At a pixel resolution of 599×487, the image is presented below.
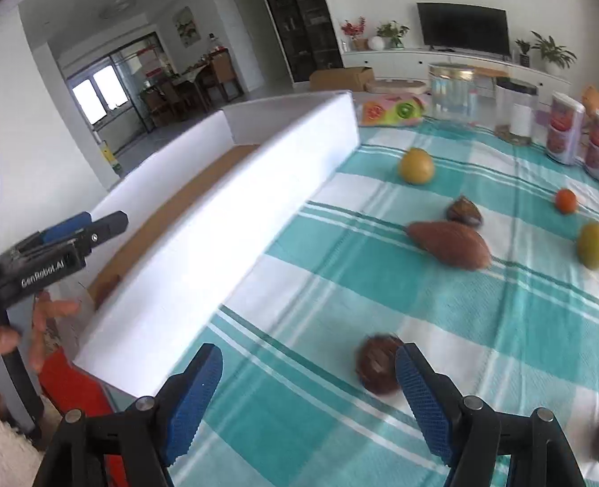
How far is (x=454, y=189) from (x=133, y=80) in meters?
5.80

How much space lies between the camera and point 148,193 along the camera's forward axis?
440 millimetres

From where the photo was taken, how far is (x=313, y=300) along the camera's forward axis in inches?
10.01

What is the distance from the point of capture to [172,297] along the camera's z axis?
0.709ft

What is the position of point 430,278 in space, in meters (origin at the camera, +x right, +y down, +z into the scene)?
(0.122, 0.030, 0.233)

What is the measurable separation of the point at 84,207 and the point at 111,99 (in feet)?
12.45

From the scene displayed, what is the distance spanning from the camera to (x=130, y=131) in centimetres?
421.2

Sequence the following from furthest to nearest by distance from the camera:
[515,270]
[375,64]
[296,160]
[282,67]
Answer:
1. [282,67]
2. [375,64]
3. [296,160]
4. [515,270]

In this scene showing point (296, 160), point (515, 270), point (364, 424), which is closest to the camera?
point (364, 424)

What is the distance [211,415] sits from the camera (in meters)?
0.19

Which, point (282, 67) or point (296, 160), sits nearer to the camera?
point (296, 160)

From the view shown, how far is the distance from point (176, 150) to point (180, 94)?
167.93 inches

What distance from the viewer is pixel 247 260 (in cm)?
28.8

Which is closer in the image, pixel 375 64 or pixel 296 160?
pixel 296 160

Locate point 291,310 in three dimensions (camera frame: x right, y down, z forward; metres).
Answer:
(-0.008, 0.063, 0.252)

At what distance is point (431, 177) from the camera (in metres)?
0.34

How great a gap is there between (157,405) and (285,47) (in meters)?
3.80

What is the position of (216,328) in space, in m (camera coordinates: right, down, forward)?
(-0.084, 0.084, 0.259)

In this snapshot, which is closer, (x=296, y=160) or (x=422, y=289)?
(x=422, y=289)

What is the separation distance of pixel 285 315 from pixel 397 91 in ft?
8.57

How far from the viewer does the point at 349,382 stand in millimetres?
189

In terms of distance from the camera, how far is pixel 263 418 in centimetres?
18.3
